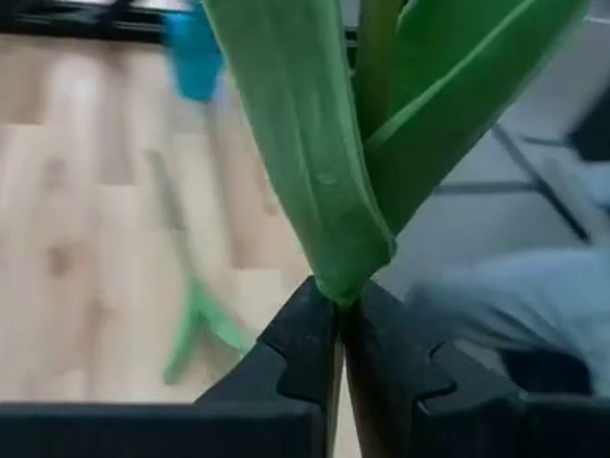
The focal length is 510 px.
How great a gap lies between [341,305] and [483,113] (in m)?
0.04

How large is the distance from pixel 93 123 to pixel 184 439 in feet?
2.10

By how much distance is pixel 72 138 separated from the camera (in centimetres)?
57.8

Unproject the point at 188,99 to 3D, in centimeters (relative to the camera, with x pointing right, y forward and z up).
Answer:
(-15.2, 65.5, 16.9)

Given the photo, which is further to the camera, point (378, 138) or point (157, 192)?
point (157, 192)

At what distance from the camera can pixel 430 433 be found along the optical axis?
0.187ft

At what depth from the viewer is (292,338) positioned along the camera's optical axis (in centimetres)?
7.5

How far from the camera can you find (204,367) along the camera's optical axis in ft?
1.41

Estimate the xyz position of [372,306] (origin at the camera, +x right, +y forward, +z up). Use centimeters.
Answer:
(1.1, 8.8, -1.3)

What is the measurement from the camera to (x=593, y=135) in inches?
84.36

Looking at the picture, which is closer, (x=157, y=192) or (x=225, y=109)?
(x=157, y=192)

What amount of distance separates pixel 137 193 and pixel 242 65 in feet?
1.63

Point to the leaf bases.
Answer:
(344, 281)

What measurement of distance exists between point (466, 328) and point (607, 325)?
0.21 metres

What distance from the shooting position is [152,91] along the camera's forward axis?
26.62 inches

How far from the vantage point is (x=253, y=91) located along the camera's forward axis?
0.266 feet

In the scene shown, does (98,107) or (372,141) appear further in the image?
(98,107)

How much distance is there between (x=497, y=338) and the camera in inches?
34.58
